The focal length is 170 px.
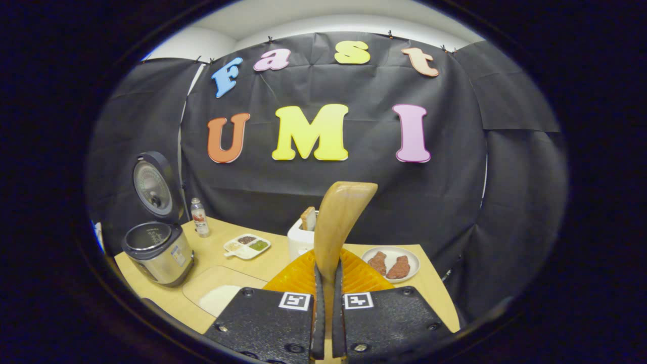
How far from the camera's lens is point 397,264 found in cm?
43.1

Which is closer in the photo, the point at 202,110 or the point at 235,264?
the point at 235,264

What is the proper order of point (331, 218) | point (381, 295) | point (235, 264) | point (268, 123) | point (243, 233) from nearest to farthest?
point (381, 295) < point (331, 218) < point (235, 264) < point (243, 233) < point (268, 123)

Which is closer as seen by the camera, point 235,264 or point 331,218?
point 331,218

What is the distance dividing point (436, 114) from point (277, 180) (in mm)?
865

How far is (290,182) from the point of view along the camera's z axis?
744 millimetres

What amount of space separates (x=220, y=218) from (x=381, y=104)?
1.13 meters

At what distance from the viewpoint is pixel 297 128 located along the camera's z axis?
2.351ft

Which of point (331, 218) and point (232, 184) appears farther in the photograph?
point (232, 184)

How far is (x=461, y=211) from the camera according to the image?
2.021 ft

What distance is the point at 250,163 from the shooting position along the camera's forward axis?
0.76 meters

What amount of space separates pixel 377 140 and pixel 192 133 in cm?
113.5

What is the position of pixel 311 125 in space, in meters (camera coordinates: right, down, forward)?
(-0.058, -0.311, 0.708)

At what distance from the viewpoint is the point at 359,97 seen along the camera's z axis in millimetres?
662

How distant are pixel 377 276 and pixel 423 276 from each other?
0.46m

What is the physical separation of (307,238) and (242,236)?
1.229 feet

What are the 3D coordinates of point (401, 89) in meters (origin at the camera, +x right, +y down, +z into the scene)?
(0.386, -0.533, 0.612)

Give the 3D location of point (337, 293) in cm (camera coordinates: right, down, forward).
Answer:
(0.8, 6.9, 7.1)

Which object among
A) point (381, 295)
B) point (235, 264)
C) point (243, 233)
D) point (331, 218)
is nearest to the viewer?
point (381, 295)

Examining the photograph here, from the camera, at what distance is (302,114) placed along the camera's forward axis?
0.71 meters

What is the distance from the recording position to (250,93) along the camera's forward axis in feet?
2.33

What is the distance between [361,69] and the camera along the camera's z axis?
24.74 inches

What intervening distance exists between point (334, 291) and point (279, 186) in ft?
2.34
